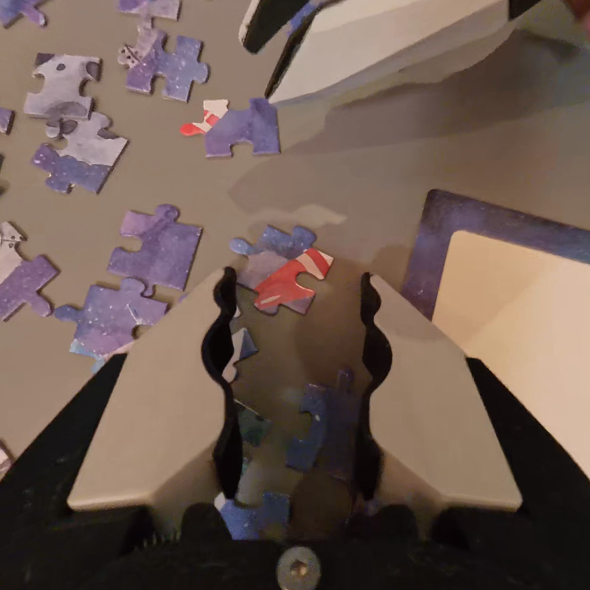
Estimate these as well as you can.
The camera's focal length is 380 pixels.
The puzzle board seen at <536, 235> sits 0.159 m from the camera.
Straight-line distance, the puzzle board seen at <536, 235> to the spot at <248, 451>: 0.148 m.
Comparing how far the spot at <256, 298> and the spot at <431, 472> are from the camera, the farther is the spot at <256, 298>.
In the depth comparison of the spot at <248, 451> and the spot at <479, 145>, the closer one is the spot at <248, 451>.
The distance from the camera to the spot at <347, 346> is 0.148 m.
